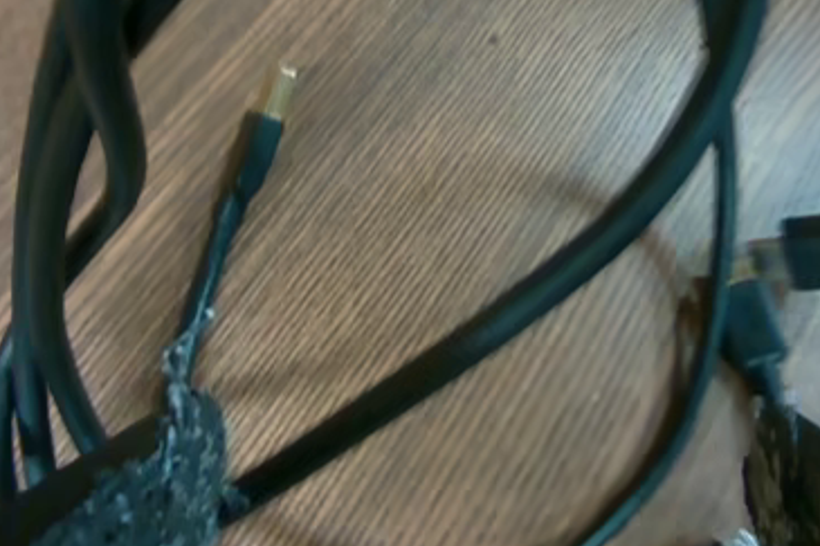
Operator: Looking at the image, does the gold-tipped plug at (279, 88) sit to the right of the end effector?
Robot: Nope.
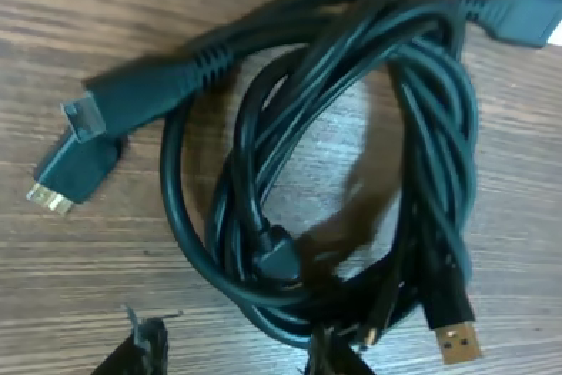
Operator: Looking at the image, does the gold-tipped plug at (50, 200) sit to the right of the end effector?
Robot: Nope.
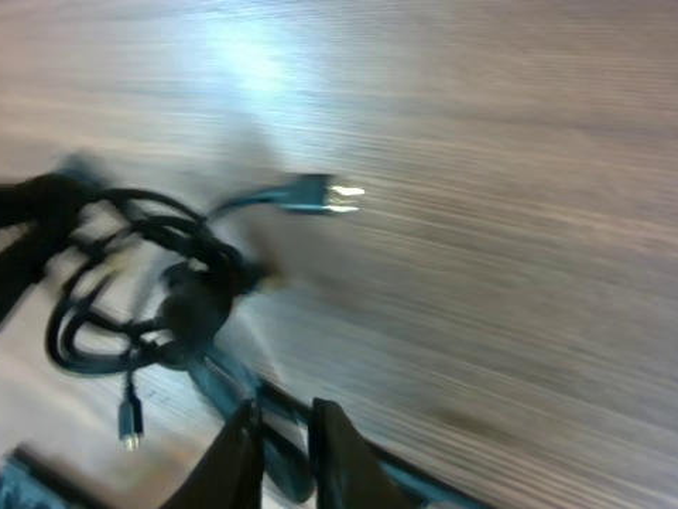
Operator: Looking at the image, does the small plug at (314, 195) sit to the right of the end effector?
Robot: Yep.
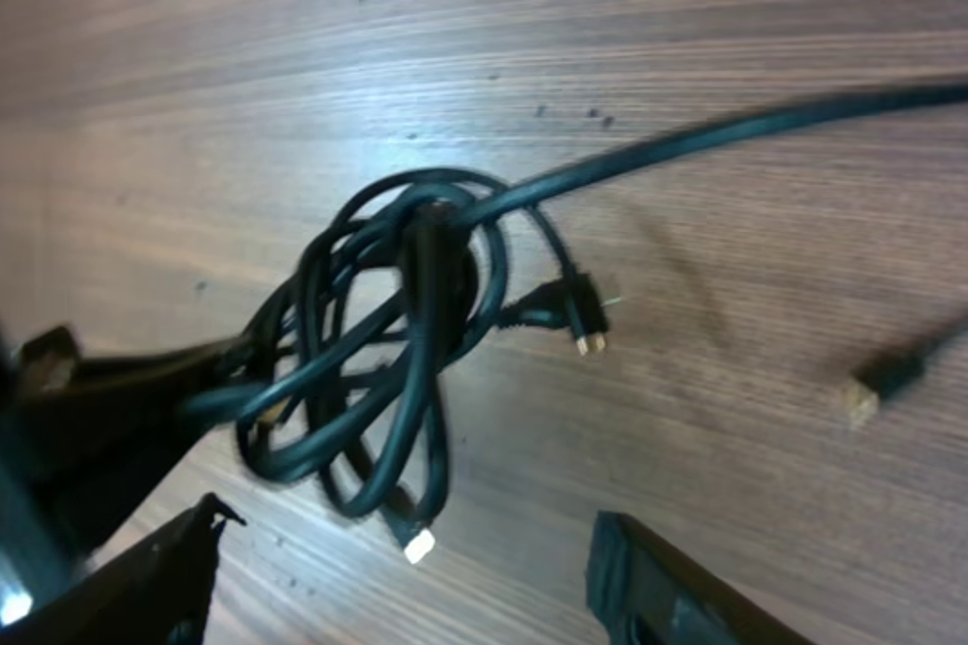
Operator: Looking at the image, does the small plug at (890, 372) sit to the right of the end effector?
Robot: Yep.
